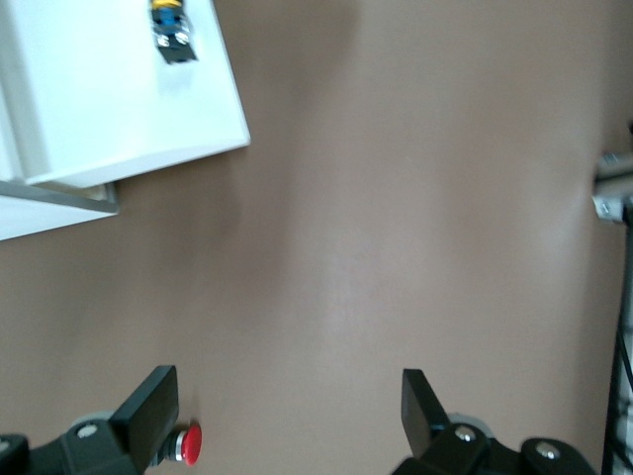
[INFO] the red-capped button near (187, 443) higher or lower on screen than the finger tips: lower
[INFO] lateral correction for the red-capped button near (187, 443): left
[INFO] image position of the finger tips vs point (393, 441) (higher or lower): higher
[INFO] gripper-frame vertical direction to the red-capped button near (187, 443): down
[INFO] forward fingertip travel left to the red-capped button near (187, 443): 0.224 metres
